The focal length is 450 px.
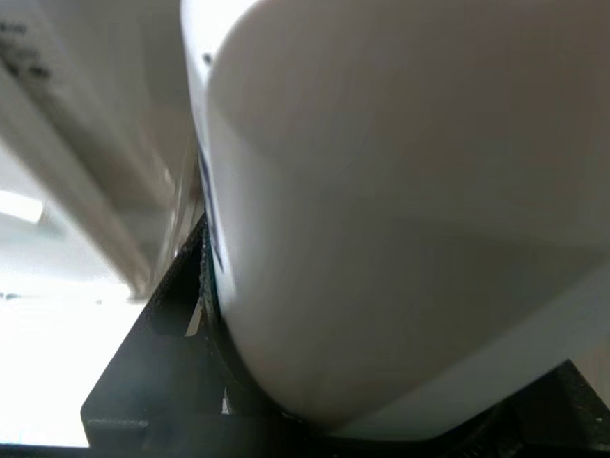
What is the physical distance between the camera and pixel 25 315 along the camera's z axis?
16.52 inches

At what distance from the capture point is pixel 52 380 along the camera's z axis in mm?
434

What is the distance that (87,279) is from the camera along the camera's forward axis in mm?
413

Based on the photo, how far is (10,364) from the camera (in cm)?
42.2

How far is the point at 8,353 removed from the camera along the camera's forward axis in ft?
1.379

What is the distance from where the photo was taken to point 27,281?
1.337ft

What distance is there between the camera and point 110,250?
1.288ft

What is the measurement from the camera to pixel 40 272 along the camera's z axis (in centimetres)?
40.1
